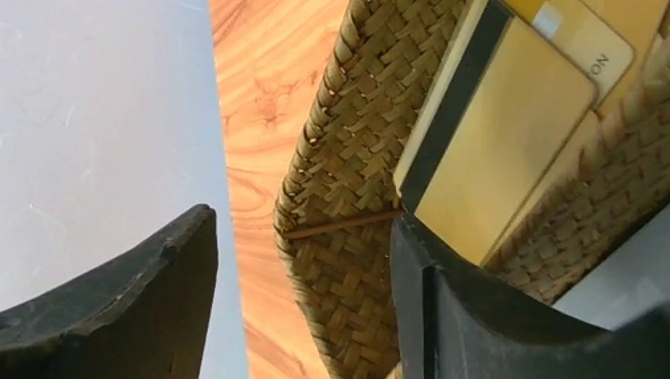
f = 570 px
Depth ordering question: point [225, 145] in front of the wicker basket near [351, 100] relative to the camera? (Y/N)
N
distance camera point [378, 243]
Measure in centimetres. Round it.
That's 24 cm.
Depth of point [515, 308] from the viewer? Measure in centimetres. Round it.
8 cm, roughly.
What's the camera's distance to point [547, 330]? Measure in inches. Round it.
Roughly 3 in from the viewpoint.
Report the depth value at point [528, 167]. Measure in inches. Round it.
Approximately 7 in.
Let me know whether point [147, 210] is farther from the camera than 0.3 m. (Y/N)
Y
